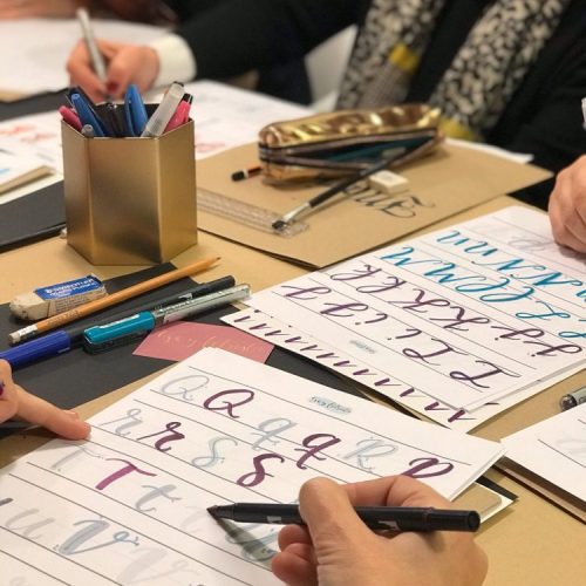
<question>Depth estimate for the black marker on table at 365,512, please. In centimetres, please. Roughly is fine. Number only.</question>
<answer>77</answer>
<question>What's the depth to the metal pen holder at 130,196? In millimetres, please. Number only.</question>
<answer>1059</answer>
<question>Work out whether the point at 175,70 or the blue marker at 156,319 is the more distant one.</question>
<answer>point at 175,70</answer>
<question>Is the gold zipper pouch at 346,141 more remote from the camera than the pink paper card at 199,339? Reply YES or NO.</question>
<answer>YES</answer>
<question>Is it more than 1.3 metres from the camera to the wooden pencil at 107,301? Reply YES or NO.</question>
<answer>NO</answer>
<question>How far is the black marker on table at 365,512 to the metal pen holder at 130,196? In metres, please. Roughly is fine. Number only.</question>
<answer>0.38</answer>
